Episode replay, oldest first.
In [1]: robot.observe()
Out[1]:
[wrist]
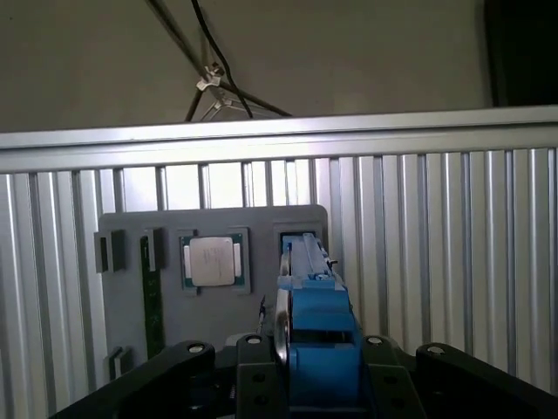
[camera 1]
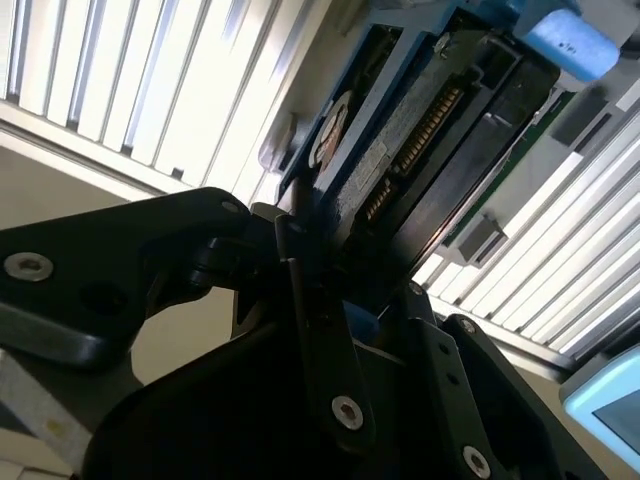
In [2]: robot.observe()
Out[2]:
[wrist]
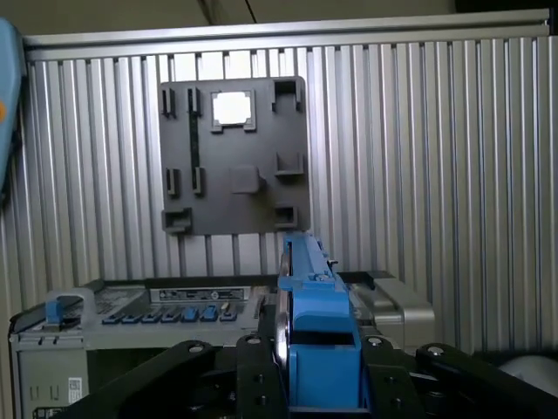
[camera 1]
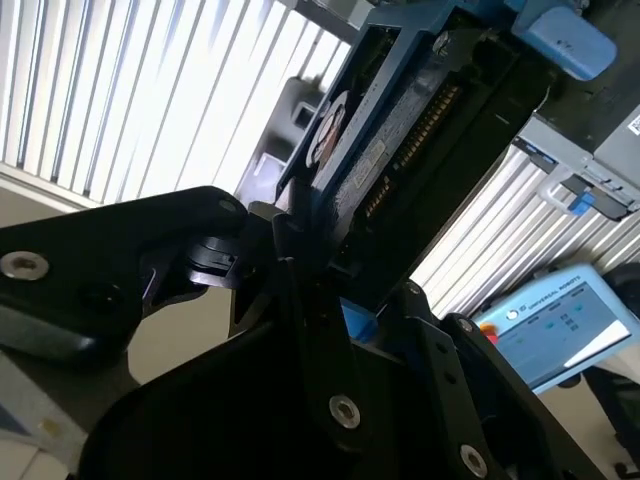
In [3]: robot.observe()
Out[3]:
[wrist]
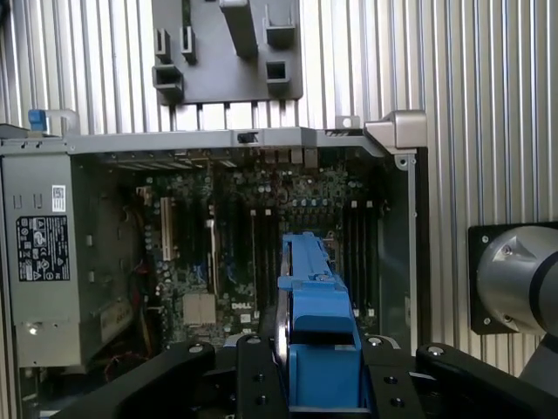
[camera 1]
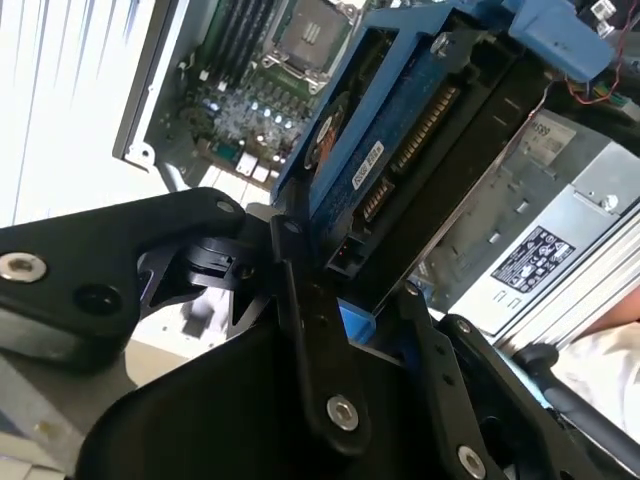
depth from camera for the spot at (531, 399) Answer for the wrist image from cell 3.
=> 7.9 cm.
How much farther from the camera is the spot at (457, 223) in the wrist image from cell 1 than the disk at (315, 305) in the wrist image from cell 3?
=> 20.9 cm.
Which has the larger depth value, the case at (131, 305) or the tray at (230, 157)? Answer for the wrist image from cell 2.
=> The tray.
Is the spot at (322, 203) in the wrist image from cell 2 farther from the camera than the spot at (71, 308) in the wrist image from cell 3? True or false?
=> True.
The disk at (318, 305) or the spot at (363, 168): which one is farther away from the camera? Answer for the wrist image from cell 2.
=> The spot at (363, 168).
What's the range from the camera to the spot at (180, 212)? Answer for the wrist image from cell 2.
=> 46.5 cm.
